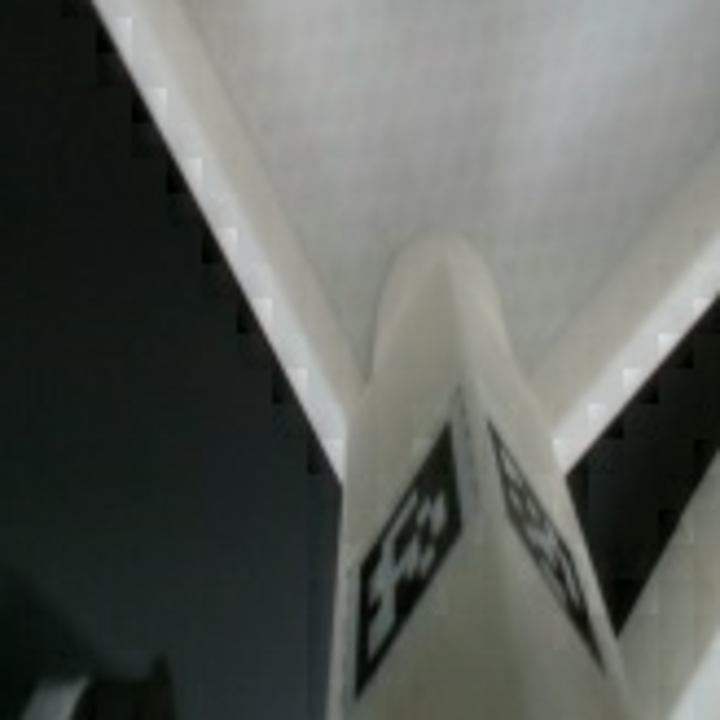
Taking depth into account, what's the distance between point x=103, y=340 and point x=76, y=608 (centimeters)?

Best guess: 4.8 centimeters.

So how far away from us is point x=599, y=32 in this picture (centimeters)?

It's 16.5 centimeters away.

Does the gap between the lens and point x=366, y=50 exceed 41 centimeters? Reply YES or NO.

NO

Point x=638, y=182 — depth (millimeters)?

The camera is 170 millimeters from point x=638, y=182.

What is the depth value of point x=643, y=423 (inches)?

The camera is 7.2 inches from point x=643, y=423.

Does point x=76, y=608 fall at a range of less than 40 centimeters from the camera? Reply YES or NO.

YES

